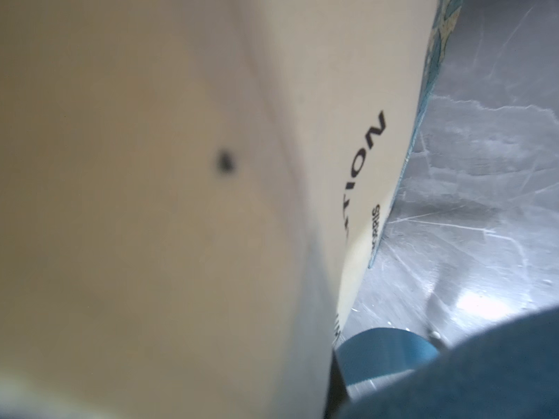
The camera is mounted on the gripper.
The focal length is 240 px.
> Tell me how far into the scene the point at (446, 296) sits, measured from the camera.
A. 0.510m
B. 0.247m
B
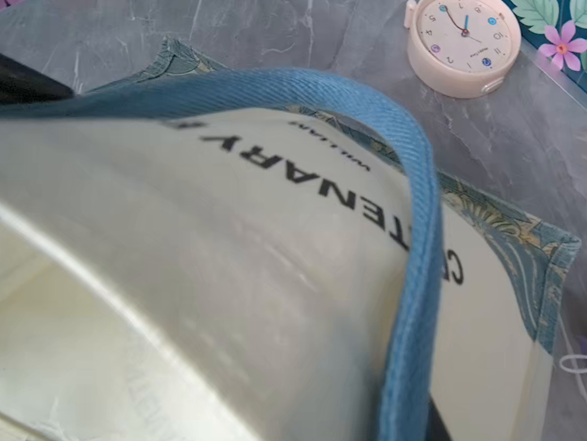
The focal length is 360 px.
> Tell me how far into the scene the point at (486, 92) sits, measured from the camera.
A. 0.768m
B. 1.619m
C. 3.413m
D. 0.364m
D
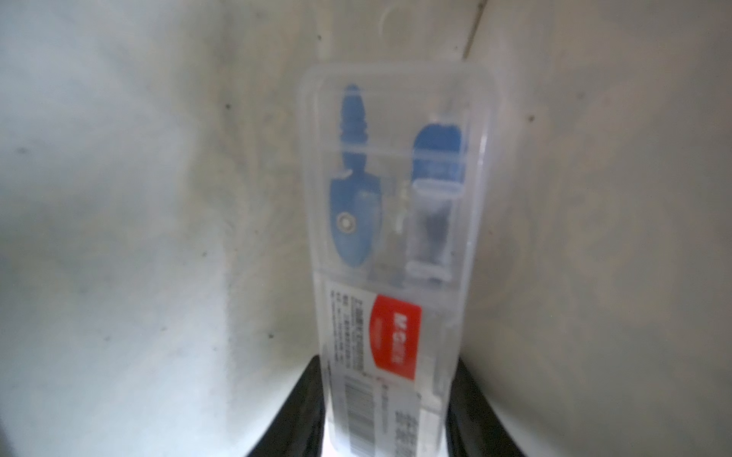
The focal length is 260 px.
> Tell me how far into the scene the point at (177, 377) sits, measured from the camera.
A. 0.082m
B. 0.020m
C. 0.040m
A
